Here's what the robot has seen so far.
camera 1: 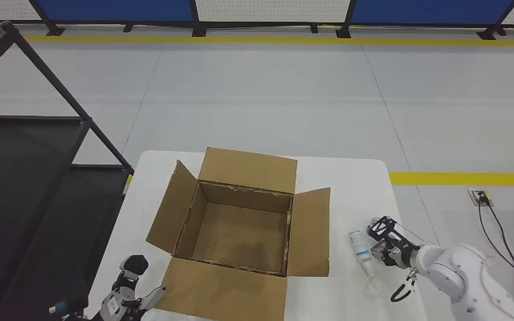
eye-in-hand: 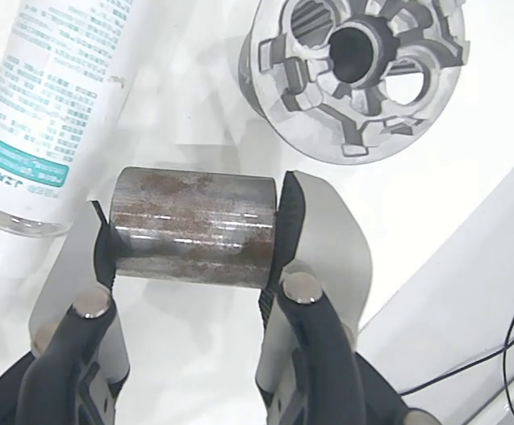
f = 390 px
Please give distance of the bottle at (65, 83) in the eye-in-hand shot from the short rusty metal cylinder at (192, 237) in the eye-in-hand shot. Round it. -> 2 inches
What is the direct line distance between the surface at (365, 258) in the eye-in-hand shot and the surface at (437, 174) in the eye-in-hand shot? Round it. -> 4 inches
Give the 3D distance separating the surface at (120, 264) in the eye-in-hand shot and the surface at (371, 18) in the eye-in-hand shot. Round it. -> 4 inches
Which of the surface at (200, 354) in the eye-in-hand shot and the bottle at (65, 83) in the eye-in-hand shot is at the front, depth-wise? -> the bottle at (65, 83) in the eye-in-hand shot
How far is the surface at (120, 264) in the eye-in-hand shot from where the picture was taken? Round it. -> 4 inches
